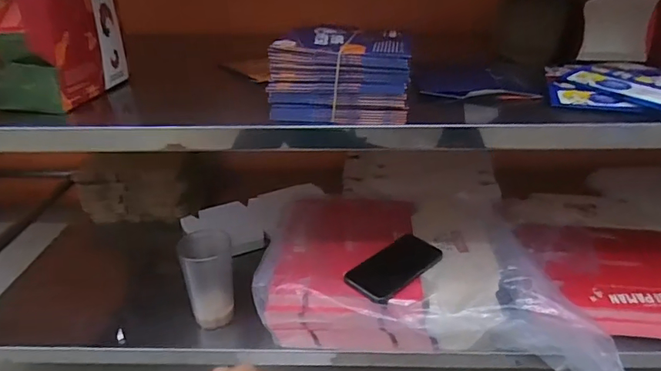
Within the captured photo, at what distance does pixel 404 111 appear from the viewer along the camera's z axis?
21.82 inches

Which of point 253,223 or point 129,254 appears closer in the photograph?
point 253,223

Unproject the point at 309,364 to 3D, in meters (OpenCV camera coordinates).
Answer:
(-0.037, 0.310, 0.817)

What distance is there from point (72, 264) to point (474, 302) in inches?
35.91

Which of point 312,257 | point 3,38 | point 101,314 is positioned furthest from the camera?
point 101,314

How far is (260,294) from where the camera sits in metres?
0.716

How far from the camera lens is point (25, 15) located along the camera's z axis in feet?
1.743

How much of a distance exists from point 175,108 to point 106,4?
11.13 inches

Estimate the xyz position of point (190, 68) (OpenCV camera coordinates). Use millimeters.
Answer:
(-271, -227, 917)

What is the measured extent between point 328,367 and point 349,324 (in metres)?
0.158

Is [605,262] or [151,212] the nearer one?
[605,262]

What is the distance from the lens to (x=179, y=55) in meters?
0.898

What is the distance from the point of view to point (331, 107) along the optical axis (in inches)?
22.07

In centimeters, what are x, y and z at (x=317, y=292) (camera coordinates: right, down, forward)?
(-2.0, 15.8, 69.8)

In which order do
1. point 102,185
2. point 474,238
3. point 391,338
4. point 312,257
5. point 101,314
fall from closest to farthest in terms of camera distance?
point 391,338 < point 312,257 < point 474,238 < point 102,185 < point 101,314

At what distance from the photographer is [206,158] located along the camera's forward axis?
110.3 cm

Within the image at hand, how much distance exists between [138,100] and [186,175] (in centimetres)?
23.2

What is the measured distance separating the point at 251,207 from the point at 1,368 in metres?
0.534

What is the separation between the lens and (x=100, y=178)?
1.052 metres

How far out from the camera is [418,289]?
72.3cm

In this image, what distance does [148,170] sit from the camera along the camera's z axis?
1.069 meters

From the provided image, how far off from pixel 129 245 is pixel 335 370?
26.95 inches
